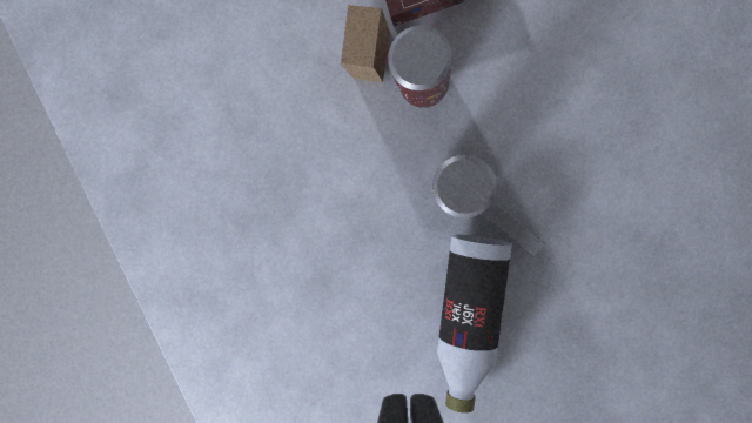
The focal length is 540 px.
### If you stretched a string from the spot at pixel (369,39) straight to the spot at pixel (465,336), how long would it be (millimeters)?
299 millimetres

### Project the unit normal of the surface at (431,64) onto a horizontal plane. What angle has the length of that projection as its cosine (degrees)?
90 deg

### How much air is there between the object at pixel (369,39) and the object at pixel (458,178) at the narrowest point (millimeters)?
108 millimetres

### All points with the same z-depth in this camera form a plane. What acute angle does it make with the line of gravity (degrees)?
82 deg

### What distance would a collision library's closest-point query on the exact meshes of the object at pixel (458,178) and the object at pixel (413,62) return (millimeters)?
60 millimetres

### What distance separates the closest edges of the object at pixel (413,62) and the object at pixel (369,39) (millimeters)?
17 millimetres

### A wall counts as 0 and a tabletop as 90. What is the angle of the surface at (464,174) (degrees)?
90 deg

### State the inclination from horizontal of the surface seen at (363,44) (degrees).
0 deg

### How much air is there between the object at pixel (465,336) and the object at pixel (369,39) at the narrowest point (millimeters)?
178 millimetres

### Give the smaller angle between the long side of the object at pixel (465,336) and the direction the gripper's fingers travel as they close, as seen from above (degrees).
84 deg

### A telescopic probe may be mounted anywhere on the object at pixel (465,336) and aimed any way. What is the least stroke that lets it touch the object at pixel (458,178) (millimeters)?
28 millimetres

